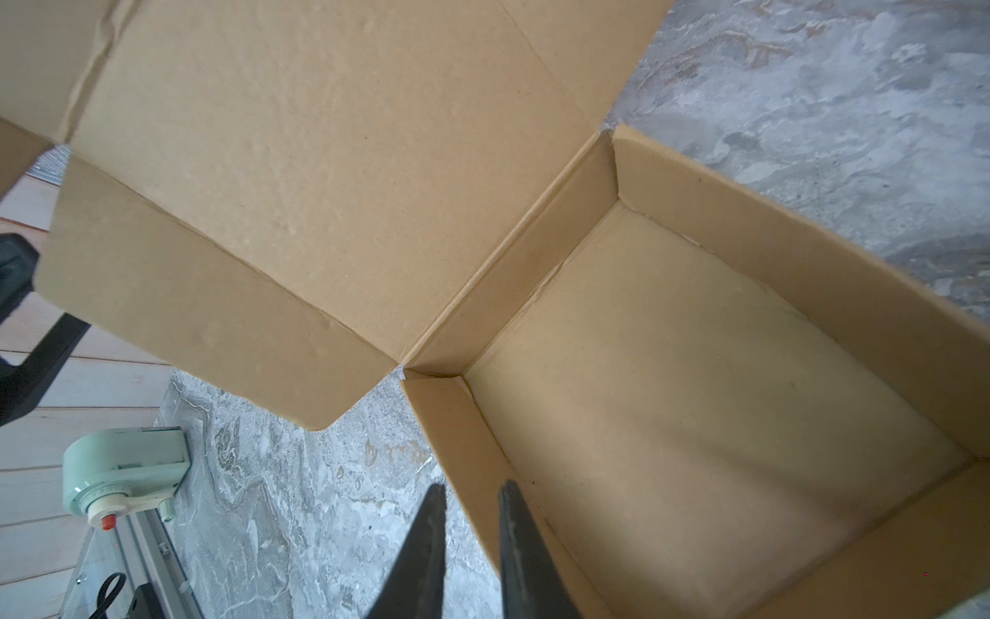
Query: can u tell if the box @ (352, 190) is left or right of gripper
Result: Pretty sure it's left.
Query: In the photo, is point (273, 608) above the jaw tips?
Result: No.
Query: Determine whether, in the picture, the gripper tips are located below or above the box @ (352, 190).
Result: In the picture, the gripper tips are below the box @ (352, 190).
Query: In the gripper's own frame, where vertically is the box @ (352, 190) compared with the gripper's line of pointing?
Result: Shift 6.5cm up to line up.
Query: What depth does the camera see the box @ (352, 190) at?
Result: About 13.4cm from the camera.
